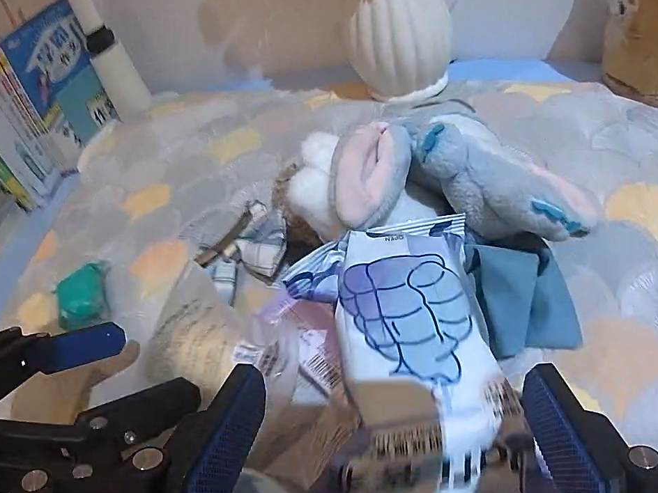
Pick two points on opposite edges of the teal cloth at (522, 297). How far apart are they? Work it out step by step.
Real span ~ 5.1 cm
Edges: (505, 239), (538, 347)
Apparent span = sqrt((538 - 505)**2 + (347 - 239)**2) = 113 px
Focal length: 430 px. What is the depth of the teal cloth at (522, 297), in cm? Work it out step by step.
Distance from the camera = focal length * real span / apparent span = 430 * 5.1 / 113 = 19.4 cm
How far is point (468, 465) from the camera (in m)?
0.115
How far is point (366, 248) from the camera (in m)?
0.159
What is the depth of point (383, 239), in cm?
16.2
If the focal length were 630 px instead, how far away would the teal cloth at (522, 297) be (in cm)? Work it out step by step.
Distance from the camera = focal length * real span / apparent span = 630 * 5.1 / 113 = 28.4 cm
